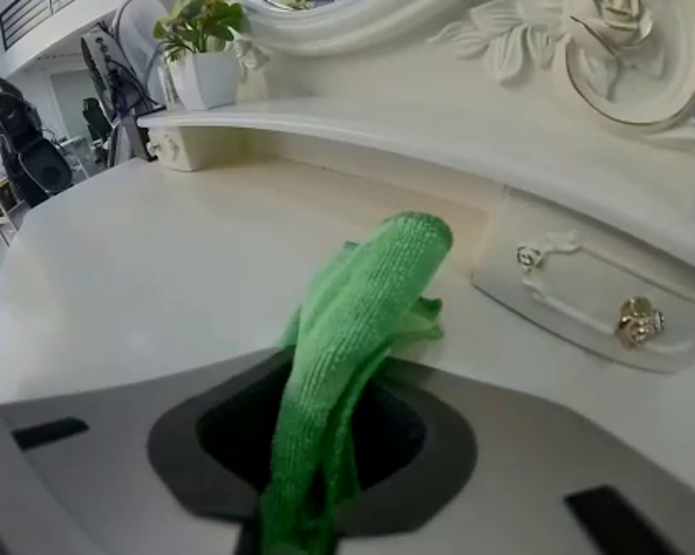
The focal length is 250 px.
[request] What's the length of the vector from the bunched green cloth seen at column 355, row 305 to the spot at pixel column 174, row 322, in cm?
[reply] 12.8 cm
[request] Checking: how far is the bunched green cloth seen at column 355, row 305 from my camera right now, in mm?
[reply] 78 mm
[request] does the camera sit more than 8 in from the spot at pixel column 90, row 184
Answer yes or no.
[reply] Yes
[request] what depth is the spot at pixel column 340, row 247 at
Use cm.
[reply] 19.1 cm
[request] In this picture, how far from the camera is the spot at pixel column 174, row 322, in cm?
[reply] 13.9 cm
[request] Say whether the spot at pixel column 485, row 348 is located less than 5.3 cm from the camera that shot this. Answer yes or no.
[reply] No
